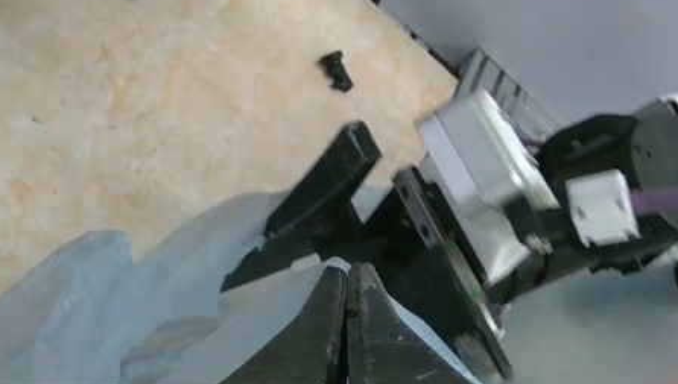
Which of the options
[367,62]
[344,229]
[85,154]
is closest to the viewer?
[344,229]

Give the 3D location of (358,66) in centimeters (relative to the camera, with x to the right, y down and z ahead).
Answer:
(2.1, -13.6, 71.1)

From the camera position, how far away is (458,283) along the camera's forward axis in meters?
0.258

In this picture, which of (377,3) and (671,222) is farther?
(377,3)

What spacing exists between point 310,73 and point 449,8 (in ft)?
0.766

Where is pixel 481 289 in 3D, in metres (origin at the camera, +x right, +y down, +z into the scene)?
(0.057, 0.039, 0.260)

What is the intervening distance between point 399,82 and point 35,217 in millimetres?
412

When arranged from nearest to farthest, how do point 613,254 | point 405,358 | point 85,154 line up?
point 405,358
point 613,254
point 85,154

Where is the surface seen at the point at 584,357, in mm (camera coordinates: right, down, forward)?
(275, 185, 726)

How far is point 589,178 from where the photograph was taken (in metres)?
0.268

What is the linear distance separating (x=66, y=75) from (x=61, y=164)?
7.8 centimetres

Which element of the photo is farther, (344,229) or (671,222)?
(344,229)

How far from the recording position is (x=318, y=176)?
29.8 cm

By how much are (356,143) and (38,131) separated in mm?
320

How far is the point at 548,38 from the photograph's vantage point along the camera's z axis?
782 millimetres

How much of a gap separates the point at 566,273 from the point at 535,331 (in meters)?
0.399

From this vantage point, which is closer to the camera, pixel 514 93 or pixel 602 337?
pixel 602 337

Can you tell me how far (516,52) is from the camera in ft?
2.671

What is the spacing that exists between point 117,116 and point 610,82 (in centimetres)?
57.9

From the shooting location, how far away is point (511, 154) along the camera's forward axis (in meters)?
0.222

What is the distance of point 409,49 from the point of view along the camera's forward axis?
0.768m

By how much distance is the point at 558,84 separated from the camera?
82.8 centimetres

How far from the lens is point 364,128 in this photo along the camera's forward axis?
28.7 centimetres
